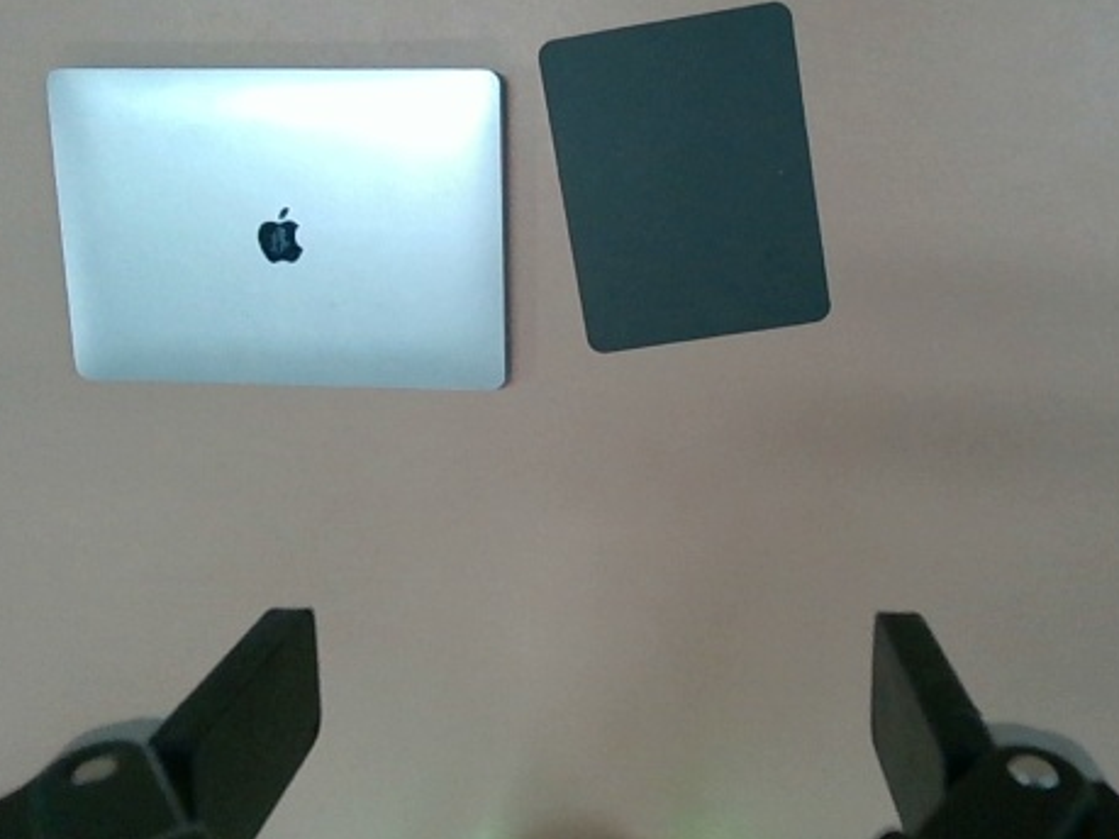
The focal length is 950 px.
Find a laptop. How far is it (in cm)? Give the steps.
Location: (274, 225)
Edge pixels: (62, 229), (503, 229)
Span in pixels = 503 - 62 = 441 px
Actual span ~ 30.5 cm
Depth = focal length * actual span / span in pixels = 950 * 30.5 / 441 = 65.7 cm
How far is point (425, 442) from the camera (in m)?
0.658
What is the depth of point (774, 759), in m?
0.688
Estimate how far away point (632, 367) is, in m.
0.642
